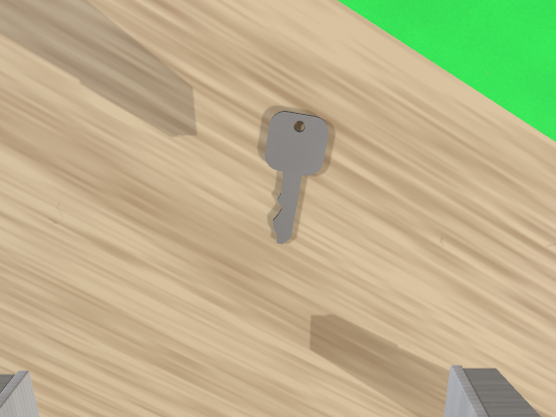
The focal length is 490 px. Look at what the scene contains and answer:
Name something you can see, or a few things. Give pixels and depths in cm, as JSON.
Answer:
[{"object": "key", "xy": [293, 160], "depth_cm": 17.6}]

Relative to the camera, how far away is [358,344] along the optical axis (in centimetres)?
20.1

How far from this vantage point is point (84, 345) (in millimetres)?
206

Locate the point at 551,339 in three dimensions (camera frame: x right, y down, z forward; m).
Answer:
(0.112, 0.054, 0.198)

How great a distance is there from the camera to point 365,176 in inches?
7.09

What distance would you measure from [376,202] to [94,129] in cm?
10.6

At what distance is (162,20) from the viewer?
16.7cm

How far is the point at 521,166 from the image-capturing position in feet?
0.580

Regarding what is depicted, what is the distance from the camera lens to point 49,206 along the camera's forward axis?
0.617 feet

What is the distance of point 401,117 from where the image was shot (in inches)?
6.82

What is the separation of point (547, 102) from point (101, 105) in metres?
0.157

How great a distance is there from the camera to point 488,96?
0.559ft

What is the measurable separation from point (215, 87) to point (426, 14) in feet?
0.247

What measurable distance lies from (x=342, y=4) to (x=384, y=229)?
0.265 feet

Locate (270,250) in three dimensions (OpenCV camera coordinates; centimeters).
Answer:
(-0.3, 1.6, 19.0)
